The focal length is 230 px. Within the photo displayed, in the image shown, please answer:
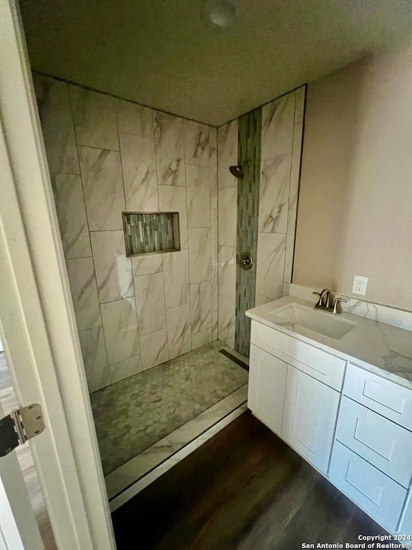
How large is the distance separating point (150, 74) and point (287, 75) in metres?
0.86

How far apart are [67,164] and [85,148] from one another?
0.17 metres

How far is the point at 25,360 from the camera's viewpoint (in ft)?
1.58

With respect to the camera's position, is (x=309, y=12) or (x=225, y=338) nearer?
(x=309, y=12)

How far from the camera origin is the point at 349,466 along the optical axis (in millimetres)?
1146

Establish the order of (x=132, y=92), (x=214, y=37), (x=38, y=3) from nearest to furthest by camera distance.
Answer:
1. (x=38, y=3)
2. (x=214, y=37)
3. (x=132, y=92)

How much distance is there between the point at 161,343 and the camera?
2.29 m

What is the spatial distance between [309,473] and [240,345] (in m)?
1.20

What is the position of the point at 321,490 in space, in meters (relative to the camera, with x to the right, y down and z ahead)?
(0.65, 1.21, 1.27)

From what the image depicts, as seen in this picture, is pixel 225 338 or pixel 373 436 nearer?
pixel 373 436

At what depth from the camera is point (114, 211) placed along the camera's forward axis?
180 centimetres

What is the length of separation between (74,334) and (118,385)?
177 cm

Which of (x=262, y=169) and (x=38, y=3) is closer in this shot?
(x=38, y=3)

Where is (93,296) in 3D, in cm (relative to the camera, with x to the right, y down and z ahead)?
(-91, 17, 183)

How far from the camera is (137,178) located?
1.86 metres

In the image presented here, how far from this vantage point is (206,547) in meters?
1.05

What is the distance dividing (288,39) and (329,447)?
7.06 feet

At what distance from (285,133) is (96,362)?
2398mm

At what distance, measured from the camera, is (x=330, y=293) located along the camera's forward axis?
1.56 m

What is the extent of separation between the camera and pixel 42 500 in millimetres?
586

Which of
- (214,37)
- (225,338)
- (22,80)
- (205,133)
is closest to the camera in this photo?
(22,80)

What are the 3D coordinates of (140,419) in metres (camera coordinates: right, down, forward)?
(-0.50, 1.09, 1.71)

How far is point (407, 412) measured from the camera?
3.03ft
